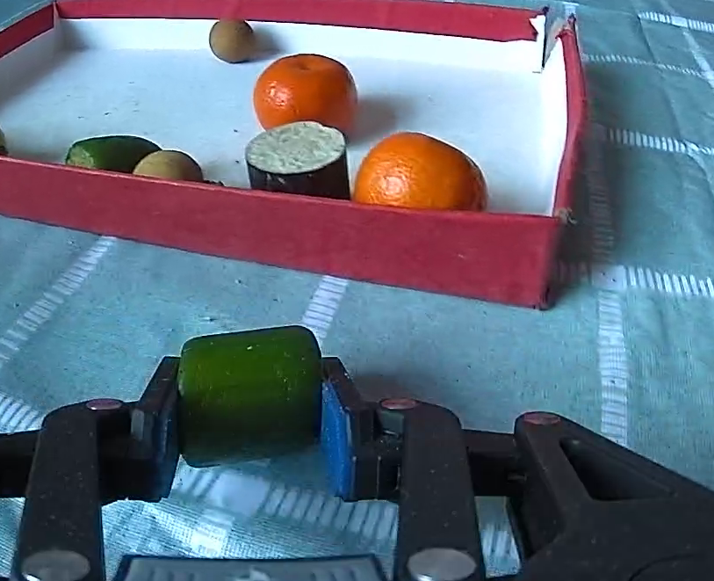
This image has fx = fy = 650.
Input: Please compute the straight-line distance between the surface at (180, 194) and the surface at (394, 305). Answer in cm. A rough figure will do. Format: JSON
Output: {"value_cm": 8}
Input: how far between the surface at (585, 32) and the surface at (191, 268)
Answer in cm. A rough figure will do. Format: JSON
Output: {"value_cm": 32}
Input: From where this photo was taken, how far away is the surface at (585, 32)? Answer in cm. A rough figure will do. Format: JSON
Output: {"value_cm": 40}
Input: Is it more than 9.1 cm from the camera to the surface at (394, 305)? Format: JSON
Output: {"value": true}
